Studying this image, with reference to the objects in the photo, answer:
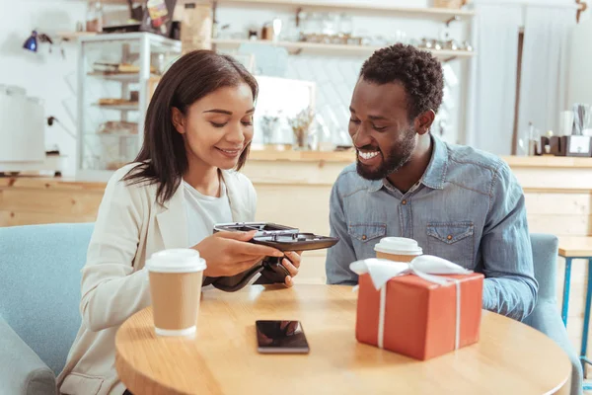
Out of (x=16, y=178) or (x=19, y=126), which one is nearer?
(x=16, y=178)

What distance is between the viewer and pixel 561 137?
12.8ft

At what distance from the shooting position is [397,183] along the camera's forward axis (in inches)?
70.6

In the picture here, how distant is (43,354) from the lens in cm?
165

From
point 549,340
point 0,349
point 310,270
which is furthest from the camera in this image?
point 310,270

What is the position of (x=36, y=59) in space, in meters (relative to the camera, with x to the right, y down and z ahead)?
(-2.67, -1.42, 6.17)

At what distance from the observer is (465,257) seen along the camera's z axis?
170 cm

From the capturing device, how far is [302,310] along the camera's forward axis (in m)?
1.23

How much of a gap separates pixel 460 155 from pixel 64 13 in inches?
221

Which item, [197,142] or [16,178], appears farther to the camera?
[16,178]

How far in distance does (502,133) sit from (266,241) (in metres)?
6.22

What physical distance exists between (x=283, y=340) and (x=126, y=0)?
19.7 feet

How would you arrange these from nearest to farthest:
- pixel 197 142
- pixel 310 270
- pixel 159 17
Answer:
1. pixel 197 142
2. pixel 310 270
3. pixel 159 17

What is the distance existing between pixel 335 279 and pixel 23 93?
13.0ft

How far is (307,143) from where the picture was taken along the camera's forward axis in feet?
14.3

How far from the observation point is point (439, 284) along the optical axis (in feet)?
3.06

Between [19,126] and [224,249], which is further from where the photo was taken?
[19,126]

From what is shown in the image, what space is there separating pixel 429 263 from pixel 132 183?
790mm

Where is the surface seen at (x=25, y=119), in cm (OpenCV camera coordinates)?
(-213, -61, 472)

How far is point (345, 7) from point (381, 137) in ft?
16.2

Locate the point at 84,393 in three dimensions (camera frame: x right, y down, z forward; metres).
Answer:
(-0.50, 0.46, 1.41)

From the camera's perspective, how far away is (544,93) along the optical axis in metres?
6.92

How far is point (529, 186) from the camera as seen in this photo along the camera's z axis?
3605 mm
